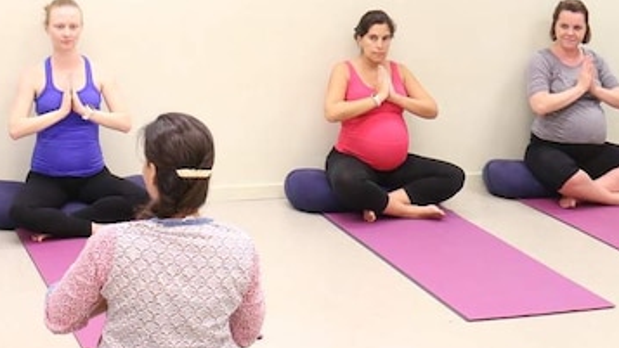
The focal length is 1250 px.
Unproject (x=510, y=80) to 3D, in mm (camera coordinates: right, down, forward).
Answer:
(1012, -475, 6517)

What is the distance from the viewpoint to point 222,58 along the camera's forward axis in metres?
5.92

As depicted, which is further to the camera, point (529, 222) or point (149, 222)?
point (529, 222)

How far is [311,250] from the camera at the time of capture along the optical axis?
17.4ft

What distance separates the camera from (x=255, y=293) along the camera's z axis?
3016mm

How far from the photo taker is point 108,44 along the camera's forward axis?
5.69m

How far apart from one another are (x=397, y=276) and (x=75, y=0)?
193 cm

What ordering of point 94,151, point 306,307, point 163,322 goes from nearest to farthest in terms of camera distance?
point 163,322 → point 306,307 → point 94,151

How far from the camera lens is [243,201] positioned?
606 centimetres

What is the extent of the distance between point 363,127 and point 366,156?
0.14 meters

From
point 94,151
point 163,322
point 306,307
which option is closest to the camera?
point 163,322

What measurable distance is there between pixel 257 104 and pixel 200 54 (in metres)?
0.39

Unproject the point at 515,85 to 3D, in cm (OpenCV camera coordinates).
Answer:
(104, -45, 654)

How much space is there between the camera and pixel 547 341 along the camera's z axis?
4381 millimetres

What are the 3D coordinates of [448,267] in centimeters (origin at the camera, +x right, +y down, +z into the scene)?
(55, 38, 511)

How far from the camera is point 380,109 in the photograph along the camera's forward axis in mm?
5931

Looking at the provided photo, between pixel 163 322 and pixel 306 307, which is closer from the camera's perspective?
pixel 163 322

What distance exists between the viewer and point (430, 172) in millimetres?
5966

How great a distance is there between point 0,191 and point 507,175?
2.50 metres

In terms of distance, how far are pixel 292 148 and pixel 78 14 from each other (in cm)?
137

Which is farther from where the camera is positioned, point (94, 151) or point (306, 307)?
point (94, 151)

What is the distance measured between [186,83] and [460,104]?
1.45m

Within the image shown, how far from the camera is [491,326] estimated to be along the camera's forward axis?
4.51 metres
